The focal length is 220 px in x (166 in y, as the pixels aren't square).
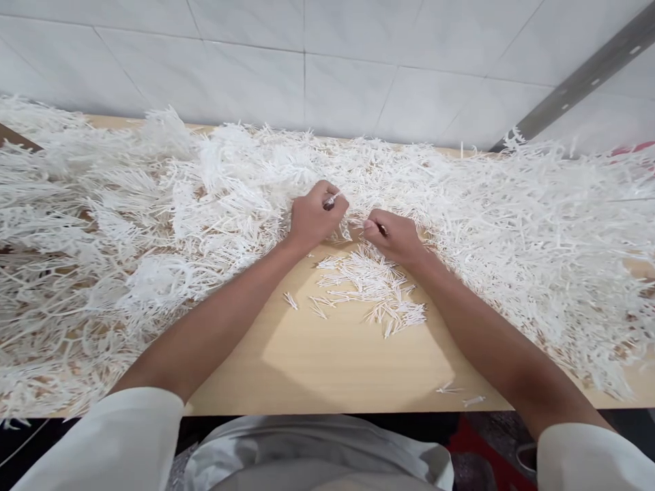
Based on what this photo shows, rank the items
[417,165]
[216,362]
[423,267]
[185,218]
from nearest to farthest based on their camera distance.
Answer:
[216,362] → [185,218] → [423,267] → [417,165]

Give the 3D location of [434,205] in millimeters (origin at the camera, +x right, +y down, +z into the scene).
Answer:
(186, -93, 370)

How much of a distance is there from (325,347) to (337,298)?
0.08 m

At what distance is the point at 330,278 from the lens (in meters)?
0.32

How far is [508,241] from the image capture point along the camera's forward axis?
32.9 cm

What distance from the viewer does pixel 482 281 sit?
32.9cm

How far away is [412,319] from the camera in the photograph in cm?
30.2

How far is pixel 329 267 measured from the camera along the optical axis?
0.33 meters

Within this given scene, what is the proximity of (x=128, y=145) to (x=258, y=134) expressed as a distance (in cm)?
20.2

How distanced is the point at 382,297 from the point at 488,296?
16.8cm

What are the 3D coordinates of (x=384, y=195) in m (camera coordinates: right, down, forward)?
(0.102, -0.119, 0.383)

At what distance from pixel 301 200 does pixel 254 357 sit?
270 mm

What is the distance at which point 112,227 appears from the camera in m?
0.27

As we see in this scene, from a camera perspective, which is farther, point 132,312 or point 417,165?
point 417,165

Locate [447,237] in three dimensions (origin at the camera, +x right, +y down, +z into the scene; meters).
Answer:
(0.195, -0.017, 0.345)

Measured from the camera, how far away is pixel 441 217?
358mm

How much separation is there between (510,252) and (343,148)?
392mm

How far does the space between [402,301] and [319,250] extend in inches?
6.22

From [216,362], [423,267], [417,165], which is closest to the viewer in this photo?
[216,362]

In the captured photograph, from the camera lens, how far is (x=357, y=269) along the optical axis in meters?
0.33

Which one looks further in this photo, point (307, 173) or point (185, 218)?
point (307, 173)

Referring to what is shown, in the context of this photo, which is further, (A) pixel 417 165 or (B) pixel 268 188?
(A) pixel 417 165

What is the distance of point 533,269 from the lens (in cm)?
32.7
